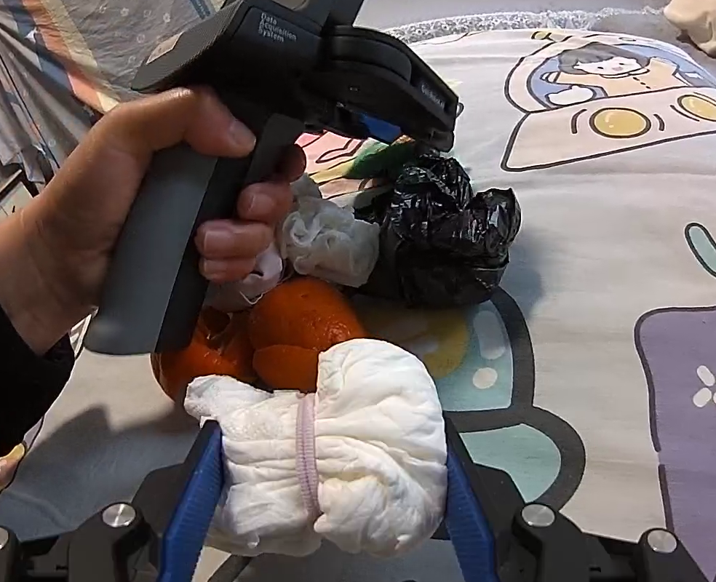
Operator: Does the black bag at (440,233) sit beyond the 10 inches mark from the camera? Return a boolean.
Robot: False
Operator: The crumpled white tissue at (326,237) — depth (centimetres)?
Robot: 19.0 centimetres.
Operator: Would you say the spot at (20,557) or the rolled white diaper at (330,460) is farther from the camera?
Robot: The rolled white diaper at (330,460).
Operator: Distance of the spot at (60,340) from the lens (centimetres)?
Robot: 17.2 centimetres.
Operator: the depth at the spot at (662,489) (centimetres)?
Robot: 10.8 centimetres.
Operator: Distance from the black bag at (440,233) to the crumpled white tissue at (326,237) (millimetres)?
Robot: 49 millimetres.
